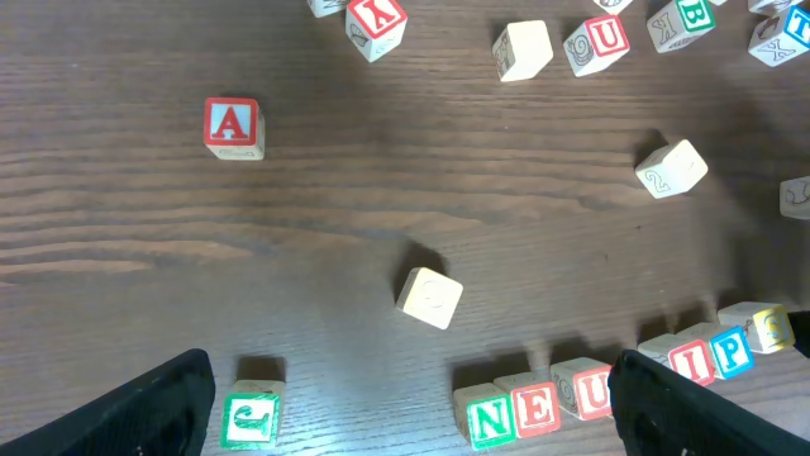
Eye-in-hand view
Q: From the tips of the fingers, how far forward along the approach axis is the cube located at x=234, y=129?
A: 17.1 cm from the fingertips.
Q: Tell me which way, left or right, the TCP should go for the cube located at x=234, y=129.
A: That's left.
